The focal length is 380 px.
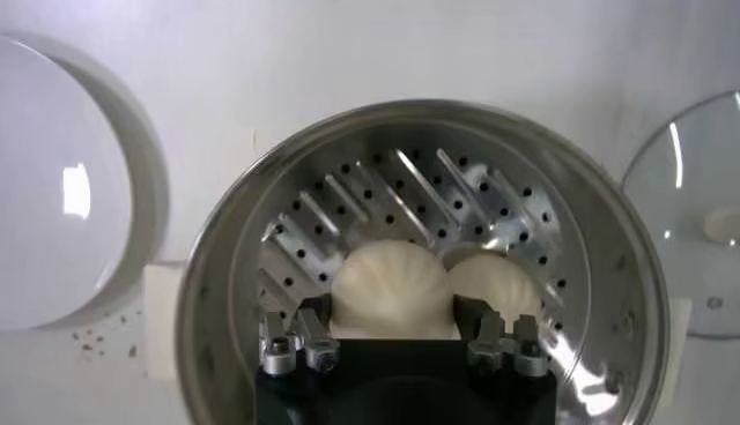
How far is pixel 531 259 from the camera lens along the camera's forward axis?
291 mm

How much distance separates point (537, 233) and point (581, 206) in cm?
3.7

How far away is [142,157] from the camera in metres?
0.426

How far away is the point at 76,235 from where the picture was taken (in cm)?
43.0

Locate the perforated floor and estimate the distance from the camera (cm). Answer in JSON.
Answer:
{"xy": [382, 196], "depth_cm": 28.3}

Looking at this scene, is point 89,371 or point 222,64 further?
point 89,371

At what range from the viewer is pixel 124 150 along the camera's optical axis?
0.402m

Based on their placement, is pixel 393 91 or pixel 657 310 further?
pixel 393 91

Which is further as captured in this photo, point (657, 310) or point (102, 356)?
point (102, 356)

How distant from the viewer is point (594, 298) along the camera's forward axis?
291mm

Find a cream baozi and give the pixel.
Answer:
[391,277]

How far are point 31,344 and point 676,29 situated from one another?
82.6 cm

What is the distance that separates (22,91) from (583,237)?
55.8 centimetres

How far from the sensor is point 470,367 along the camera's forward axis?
0.493 feet

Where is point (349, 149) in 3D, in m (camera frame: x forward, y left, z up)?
(0.275, 0.018, 0.048)

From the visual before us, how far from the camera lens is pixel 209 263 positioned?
238 millimetres

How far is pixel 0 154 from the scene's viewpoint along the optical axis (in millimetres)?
417

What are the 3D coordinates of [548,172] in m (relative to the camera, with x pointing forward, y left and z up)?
(0.266, -0.121, 0.031)

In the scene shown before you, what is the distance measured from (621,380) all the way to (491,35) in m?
0.342
